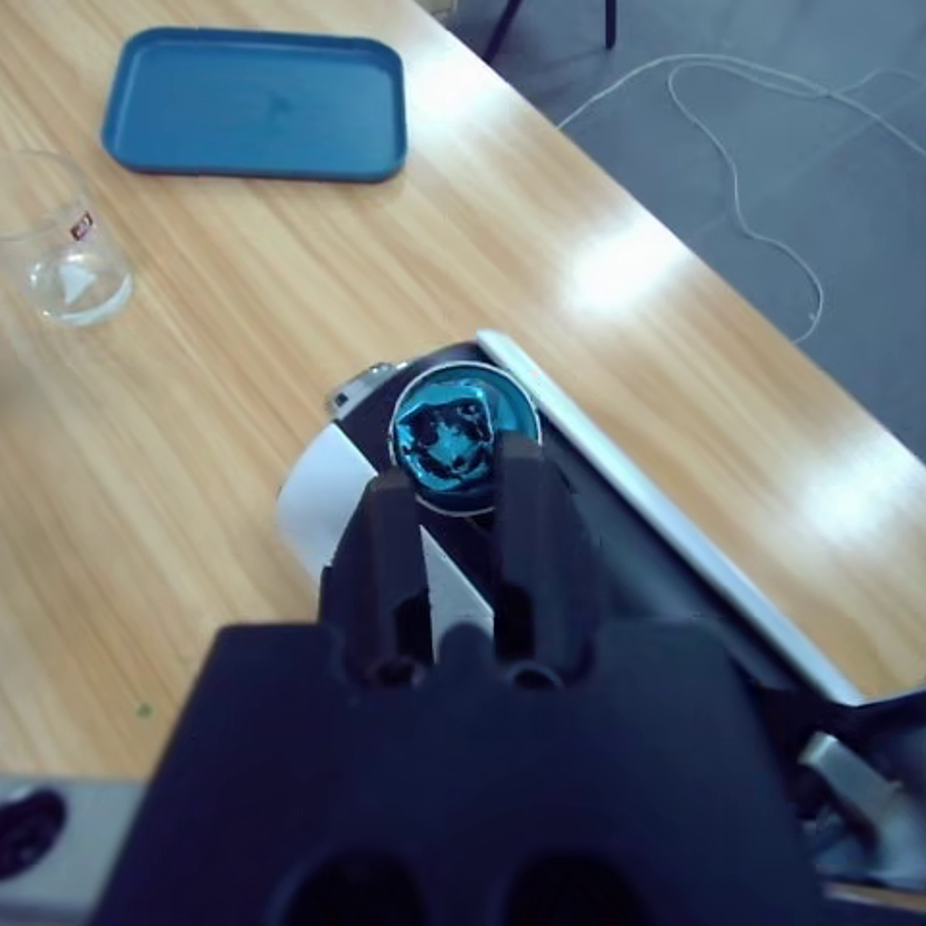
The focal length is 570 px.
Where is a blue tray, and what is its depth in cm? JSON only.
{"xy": [207, 101], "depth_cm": 47.5}
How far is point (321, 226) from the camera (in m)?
0.448
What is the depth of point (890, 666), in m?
0.375
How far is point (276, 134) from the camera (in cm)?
47.2
